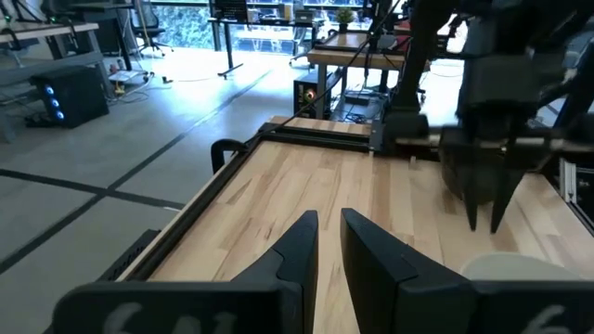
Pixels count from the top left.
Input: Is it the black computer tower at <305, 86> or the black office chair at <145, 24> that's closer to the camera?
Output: The black computer tower.
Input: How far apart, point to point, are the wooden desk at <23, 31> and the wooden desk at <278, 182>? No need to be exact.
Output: 3523 mm.
